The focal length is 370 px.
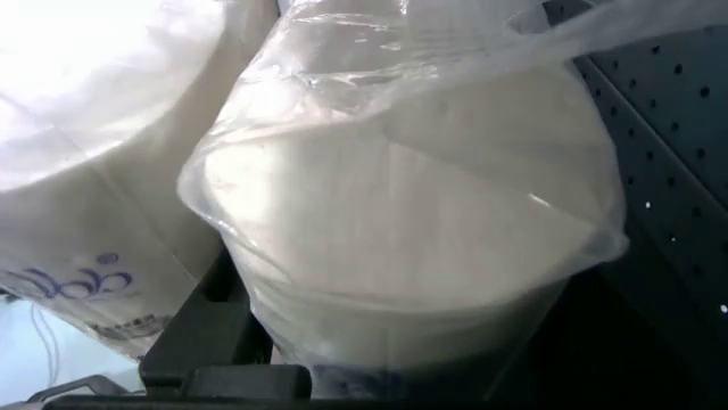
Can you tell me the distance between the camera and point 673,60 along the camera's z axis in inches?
9.33

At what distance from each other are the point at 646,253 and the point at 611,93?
0.122 meters

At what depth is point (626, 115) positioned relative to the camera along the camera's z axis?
0.865ft

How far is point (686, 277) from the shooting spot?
219mm

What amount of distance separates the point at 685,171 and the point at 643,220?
0.039 metres

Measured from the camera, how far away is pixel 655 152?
0.240 meters

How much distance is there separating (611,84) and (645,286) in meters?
0.151

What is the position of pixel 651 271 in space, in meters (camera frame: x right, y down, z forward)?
(0.179, 0.041, 0.230)

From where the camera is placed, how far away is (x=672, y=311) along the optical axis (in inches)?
8.33

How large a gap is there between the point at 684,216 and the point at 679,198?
0.011m

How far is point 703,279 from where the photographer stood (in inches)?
8.27

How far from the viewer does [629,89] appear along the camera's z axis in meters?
0.265

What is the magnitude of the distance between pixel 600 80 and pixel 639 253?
140mm

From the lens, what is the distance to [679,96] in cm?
22.9

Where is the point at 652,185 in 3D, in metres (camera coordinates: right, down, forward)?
(0.187, -0.013, 0.240)

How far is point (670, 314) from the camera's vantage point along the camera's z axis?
0.211 m

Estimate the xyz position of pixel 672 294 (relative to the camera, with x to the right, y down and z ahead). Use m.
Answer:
(0.180, 0.052, 0.216)
